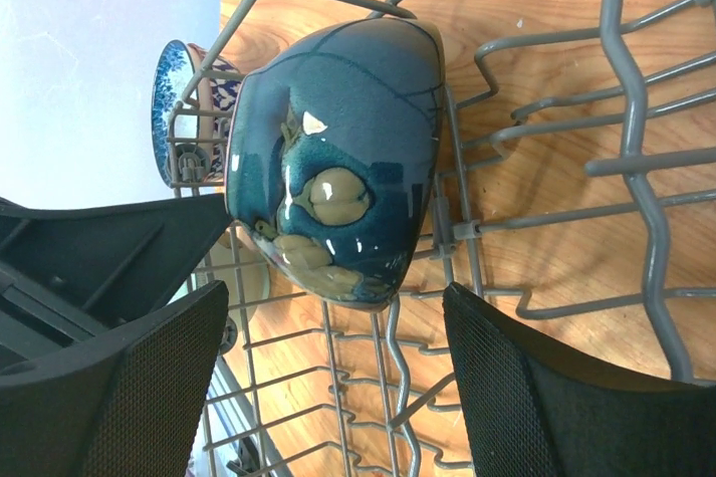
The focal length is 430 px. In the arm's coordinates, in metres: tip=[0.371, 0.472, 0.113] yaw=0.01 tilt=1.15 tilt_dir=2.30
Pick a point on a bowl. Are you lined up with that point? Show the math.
Bowl: at (341, 166)
Where the gripper would land if it went straight down: (335, 290)
Offset right in the image ≈ 0.012 m
Offset up in the image ≈ 0.042 m
Image right, in the arm's axes = (cos(yaw), sin(yaw)) = (cos(0.01), sin(0.01)) = (1.000, 0.010)
Image up, in the arm's axes = (-sin(yaw), cos(yaw)) = (-0.010, 1.000)
Move = offset right · image right + offset up · image up = 0.012 · (1.000, 0.010) + 0.042 · (-0.010, 1.000) = (0.012, 0.042) m
New position = tip + move = (0.371, 0.472) + (0.012, 0.042) = (0.383, 0.514) m
Distance to move = √(0.012² + 0.042²) = 0.044 m
Lined up (within 0.02 m)? 0.044 ≥ 0.02, so no
